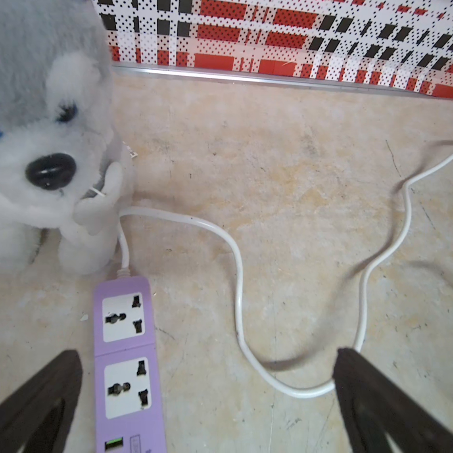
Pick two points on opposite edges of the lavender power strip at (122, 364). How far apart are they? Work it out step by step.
Actual span ≈ 4.9 cm
Opposite edges: (95, 365), (157, 364)
Apparent span = √((157 - 95)² + (365 - 364)²) = 62 px
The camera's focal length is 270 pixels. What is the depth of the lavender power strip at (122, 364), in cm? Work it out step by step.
Depth = focal length · actual span / apparent span = 270 · 4.9 / 62 = 21.3 cm
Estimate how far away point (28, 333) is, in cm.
24.2
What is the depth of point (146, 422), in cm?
20.6
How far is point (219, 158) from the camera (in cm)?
35.8
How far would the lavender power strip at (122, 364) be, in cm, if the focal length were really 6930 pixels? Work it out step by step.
Depth = focal length · actual span / apparent span = 6930 · 4.9 / 62 = 547.7 cm
